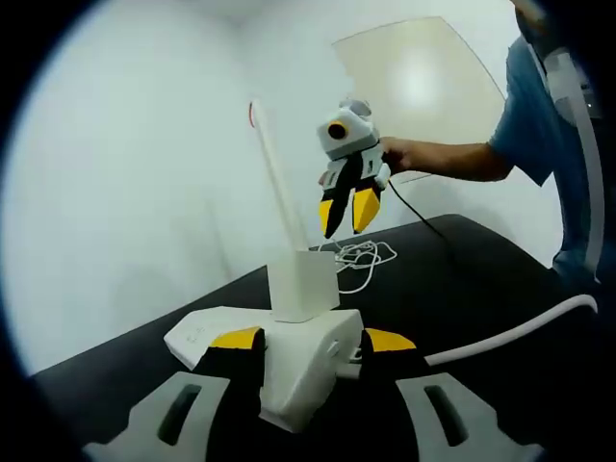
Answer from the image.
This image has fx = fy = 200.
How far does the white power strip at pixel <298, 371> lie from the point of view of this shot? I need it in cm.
8.7 centimeters from the camera.

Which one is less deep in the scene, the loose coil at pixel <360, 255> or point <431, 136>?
The loose coil at pixel <360, 255>.

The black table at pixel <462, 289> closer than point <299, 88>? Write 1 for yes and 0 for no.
1

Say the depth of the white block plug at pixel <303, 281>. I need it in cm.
Its depth is about 14.3 centimeters.

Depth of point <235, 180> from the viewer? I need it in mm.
The depth is 704 millimeters.

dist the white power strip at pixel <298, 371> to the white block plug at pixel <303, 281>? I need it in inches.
That's roughly 2.6 inches.

